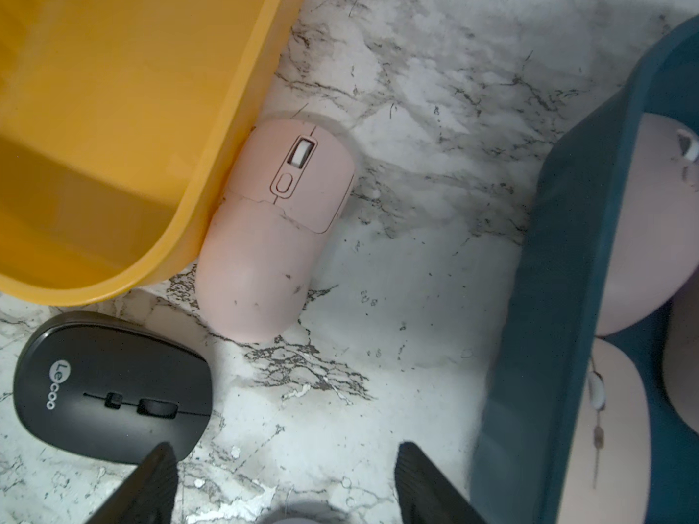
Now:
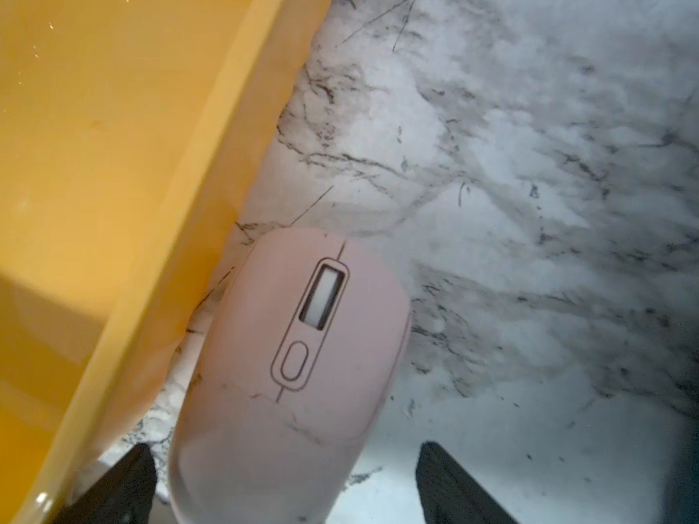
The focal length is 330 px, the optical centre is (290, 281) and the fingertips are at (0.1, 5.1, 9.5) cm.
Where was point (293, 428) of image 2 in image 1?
[283, 217]
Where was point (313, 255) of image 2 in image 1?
[295, 132]
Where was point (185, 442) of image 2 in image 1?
[214, 238]
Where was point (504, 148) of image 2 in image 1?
[418, 82]
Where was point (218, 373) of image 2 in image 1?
[237, 193]
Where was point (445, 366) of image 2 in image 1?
[379, 219]
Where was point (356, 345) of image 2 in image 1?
[322, 180]
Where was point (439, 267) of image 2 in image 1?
[377, 157]
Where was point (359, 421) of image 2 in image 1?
[323, 222]
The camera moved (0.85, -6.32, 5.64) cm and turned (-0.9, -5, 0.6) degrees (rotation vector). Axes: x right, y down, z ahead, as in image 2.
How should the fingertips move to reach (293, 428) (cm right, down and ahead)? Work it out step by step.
Same point in image 1: (283, 217)
Lens distortion: small
With the camera's turn undone = (283, 217) rotated by (0.9, 5, -0.6) degrees = (311, 211)
Disparity in y = 211 - 428 = -217 px
Pixels from centre = 211 - 281 = -70 px
Depth = (focal length * move down - pixels from centre * move ahead) / disparity = (330 * (-6.32) - (-70) * 5.64) / (-217) = (-2085.6 - (-394.8)) / (-217) = -1690.8 / (-217) = 7.8 cm
Right of the camera ≈ 0.1 cm
Down from the camera ≈ 3.3 cm
Offset = (right, down, depth) - fingertips = (0.1, 3.3, 7.8) - (0.1, 5.1, 9.5) = (0.0, -1.8, -1.7) cm
Between the fingers? no
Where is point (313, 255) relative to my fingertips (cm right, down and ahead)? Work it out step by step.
Same point in image 1: (295, 132)
Lens distortion: small, but non-square pixels can throw off triangulation
Depth ≈ 10.2 cm
Right of the camera = (x - centre x) * depth / focal length = (313 - 290) * 10.2 / 330 = 0.7 cm
Down from the camera = (y - centre y) * depth / focal length = (255 - 281) * 10.2 / 330 = -0.8 cm
Offset = (right, down, depth) - fingertips = (0.7, -0.8, 10.2) - (0.1, 5.1, 9.5) = (0.6, -5.9, 0.7) cm
Between the fingers? no
